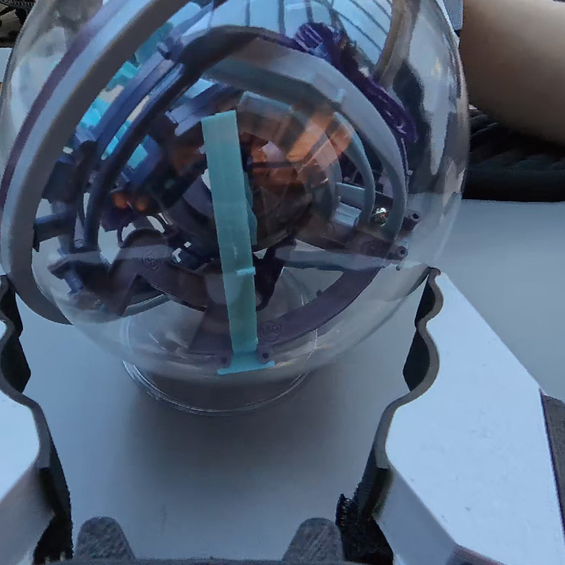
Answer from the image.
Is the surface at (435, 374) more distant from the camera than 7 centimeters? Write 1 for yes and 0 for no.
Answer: 1
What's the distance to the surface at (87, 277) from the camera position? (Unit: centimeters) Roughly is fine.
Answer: About 10 centimeters.
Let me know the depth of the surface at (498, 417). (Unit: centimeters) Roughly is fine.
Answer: 8 centimeters or so.
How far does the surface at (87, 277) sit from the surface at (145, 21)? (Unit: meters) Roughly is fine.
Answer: roughly 0.06 meters
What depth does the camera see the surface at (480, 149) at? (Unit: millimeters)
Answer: Roughly 359 millimeters from the viewpoint.
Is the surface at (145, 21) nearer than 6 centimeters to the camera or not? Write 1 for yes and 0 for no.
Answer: 0
